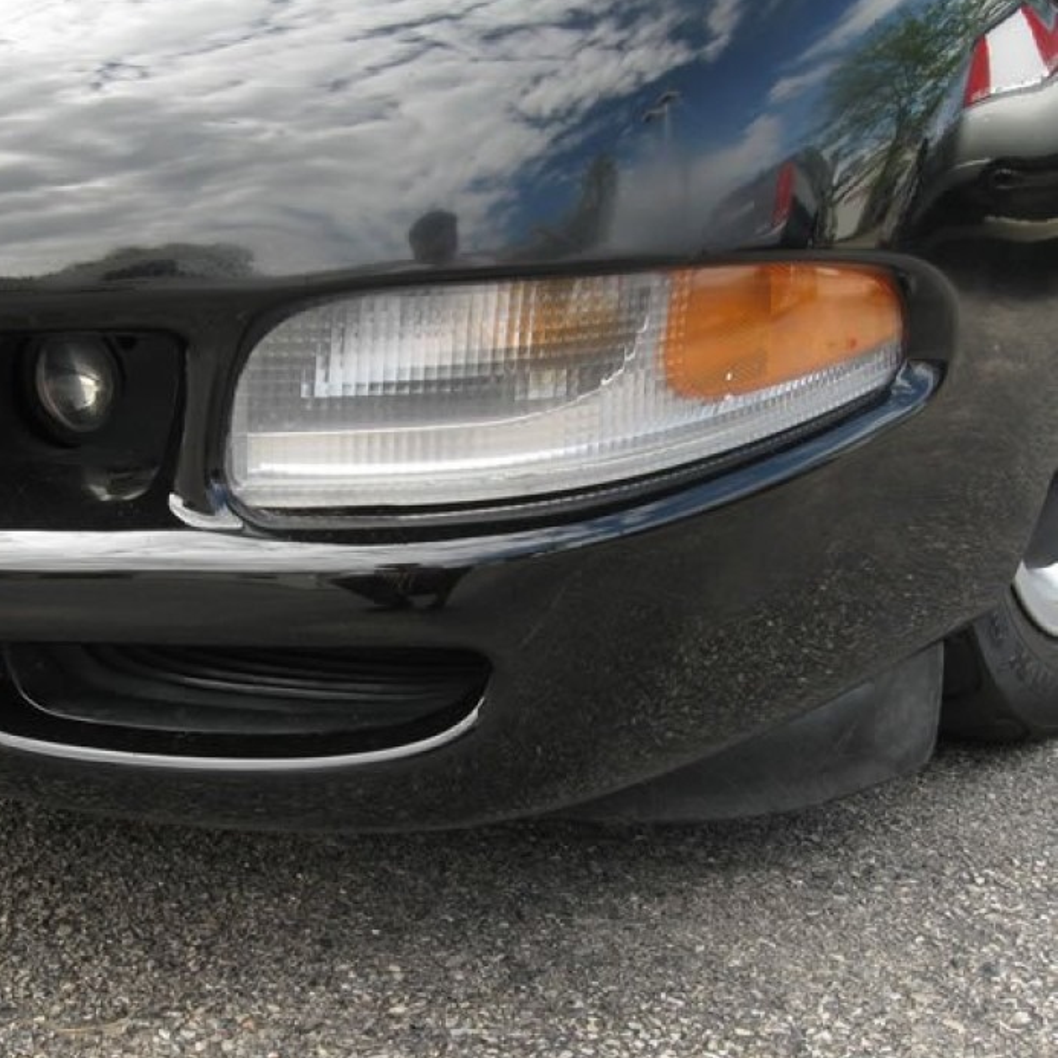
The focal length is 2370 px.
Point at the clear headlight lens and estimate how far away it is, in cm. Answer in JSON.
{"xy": [550, 380], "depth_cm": 119.8}
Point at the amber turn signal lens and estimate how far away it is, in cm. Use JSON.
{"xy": [773, 322], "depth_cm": 121.0}
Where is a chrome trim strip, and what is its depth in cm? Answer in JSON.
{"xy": [203, 762], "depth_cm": 126.2}
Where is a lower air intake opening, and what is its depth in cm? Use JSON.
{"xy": [214, 699], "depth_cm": 128.3}
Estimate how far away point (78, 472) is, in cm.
127.2
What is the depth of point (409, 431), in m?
1.21
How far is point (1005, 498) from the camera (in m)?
1.38
